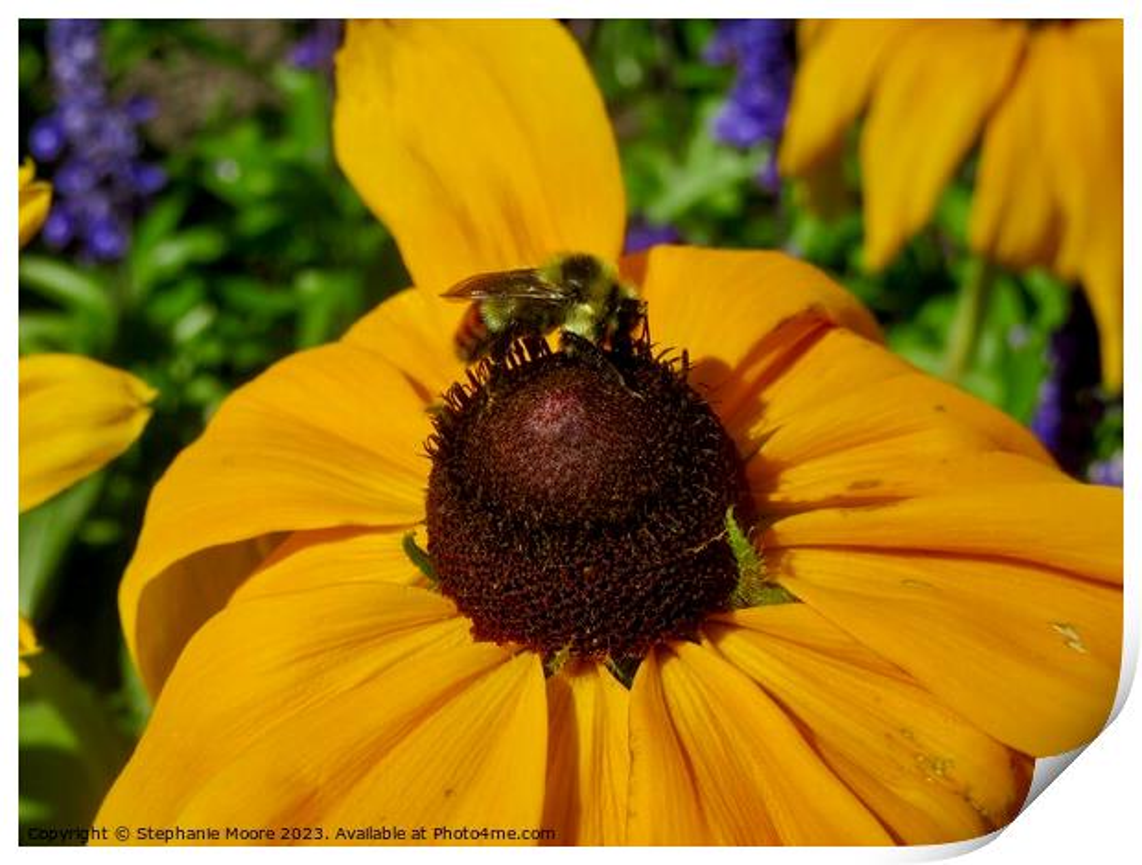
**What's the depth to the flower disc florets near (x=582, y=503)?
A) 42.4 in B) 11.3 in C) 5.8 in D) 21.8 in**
C

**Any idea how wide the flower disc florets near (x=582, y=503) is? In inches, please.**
0.8 in

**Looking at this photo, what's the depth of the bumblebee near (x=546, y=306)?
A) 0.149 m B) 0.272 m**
A

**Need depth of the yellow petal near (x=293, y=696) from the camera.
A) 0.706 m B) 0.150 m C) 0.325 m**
B

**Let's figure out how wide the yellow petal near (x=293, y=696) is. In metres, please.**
0.015 m

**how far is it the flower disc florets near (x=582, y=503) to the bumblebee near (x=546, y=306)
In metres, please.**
0.013 m

